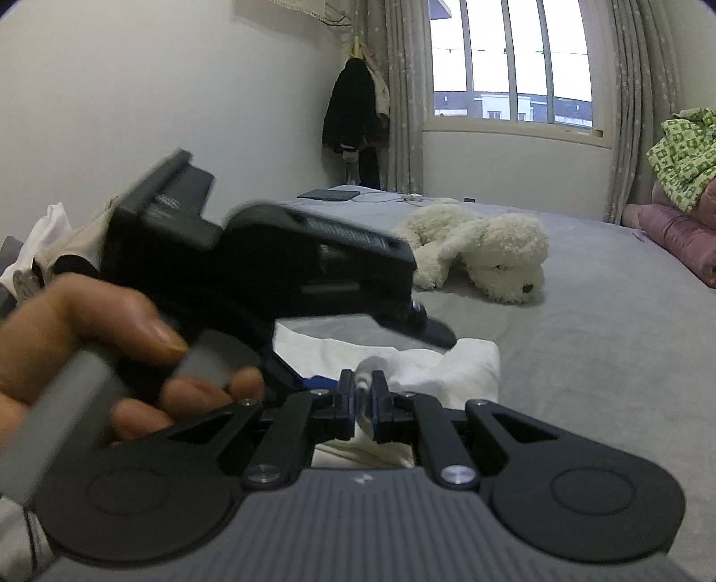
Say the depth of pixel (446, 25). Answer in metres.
1.98 m from the camera.
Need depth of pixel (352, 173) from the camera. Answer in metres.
I'd estimate 2.66 m.
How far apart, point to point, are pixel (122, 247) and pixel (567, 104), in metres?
approx 2.75 m
